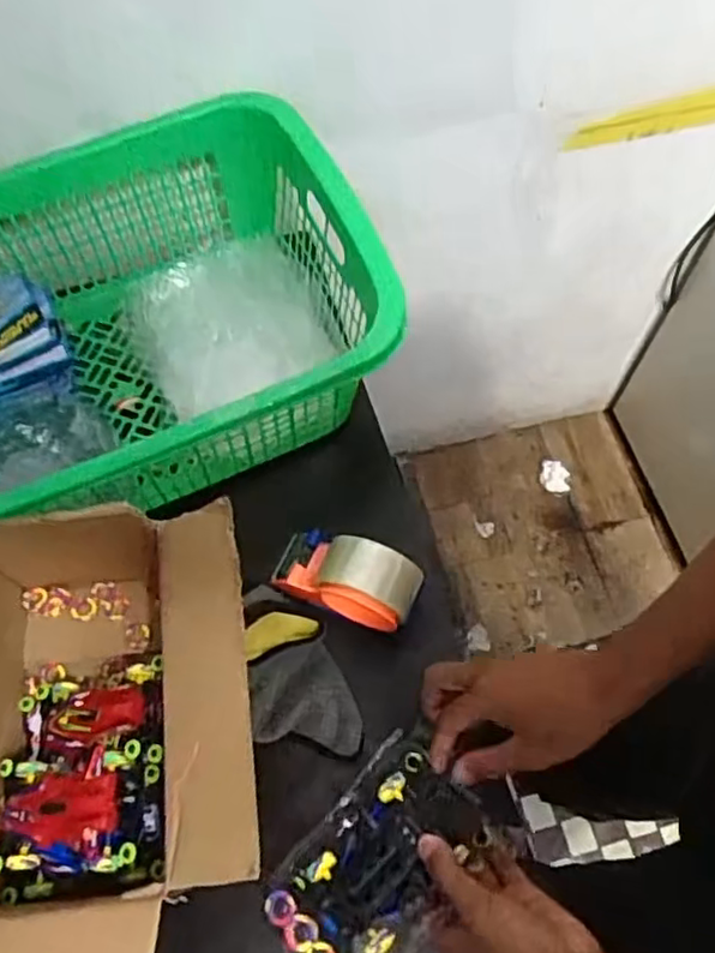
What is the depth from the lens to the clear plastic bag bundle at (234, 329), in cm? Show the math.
Edge pixels: (140, 360), (317, 285)
Physical span across the view ≈ 21.7 cm
Span in the image = √((317 − 140)² + (360 − 285)²) = 192 px
Focal length ≈ 750 px
Depth = focal length × physical span ÷ span in the image = 750 × 21.7 ÷ 192 = 84.8 cm
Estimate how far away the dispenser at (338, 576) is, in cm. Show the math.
Edge pixels: (286, 547), (414, 603)
Physical span across the view ≈ 13.1 cm
Span in the image = √((414 − 286)² + (603 − 547)²) = 140 px
Depth = focal length × physical span ÷ span in the image = 750 × 13.1 ÷ 140 = 70.2 cm
